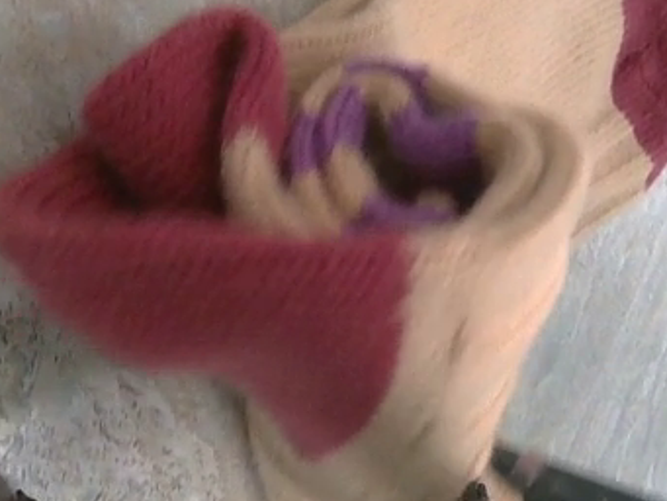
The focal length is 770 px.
- Next: the rolled sock at (398, 259) or the surface at (619, 98), which is closer to the camera?
- The rolled sock at (398, 259) sits closer.
- i need the depth for the surface at (386, 433)
- The camera is 9.3 cm from the surface at (386, 433).
- depth from camera for the surface at (460, 433)
- Maybe 9.7 cm.
- Please identify which of the surface at (415, 147) and the surface at (329, 325) is nearest the camera.
- Going with the surface at (329, 325).
- If I'm looking through this camera, how far away is the surface at (42, 355)?
- About 9.0 cm from the camera.
